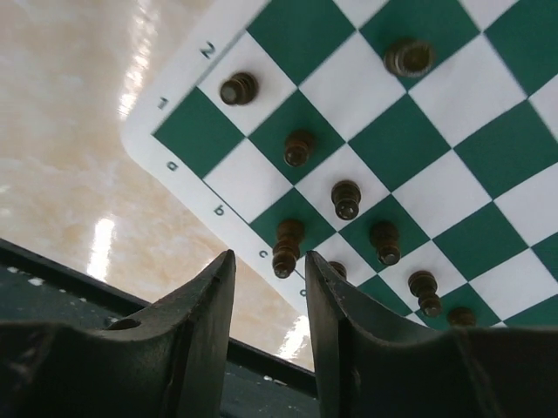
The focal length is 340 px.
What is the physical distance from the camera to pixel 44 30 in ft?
0.577

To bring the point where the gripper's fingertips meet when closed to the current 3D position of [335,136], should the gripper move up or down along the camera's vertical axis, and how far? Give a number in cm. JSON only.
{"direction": "up", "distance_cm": 5.9}

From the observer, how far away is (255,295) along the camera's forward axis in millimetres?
227

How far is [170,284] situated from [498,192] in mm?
206

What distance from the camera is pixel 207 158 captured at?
7.51 inches

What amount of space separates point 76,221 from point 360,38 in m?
0.203

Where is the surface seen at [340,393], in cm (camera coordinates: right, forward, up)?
(1.3, 7.3, -3.9)

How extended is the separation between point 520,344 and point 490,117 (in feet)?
0.524

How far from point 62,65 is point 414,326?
21.0 centimetres

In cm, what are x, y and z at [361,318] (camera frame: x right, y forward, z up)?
(1.9, 7.8, -2.4)

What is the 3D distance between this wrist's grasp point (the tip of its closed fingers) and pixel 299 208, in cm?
5.4

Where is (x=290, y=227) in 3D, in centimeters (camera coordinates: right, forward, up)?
(0.7, 19.2, -0.9)

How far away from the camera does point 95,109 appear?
0.621 ft

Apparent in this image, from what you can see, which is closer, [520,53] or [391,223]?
[520,53]

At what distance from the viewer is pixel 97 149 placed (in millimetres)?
199

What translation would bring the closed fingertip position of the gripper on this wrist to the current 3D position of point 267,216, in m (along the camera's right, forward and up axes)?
(-0.003, 0.051, 0.017)

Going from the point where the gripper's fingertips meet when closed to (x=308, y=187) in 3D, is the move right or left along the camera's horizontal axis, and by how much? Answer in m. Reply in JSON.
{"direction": "right", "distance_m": 0.020}

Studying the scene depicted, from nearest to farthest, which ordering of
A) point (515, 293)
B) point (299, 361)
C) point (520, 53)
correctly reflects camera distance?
point (520, 53) → point (515, 293) → point (299, 361)

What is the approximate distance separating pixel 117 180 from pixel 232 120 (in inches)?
3.27

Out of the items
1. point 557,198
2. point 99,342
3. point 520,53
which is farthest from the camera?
point 557,198

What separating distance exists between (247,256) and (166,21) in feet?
0.443

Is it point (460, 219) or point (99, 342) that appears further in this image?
point (460, 219)

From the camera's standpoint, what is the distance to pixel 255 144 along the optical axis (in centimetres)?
18.4

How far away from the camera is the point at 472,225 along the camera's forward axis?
0.185 m

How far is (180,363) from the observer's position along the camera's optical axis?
6.1 cm

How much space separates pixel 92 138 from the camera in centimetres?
19.7
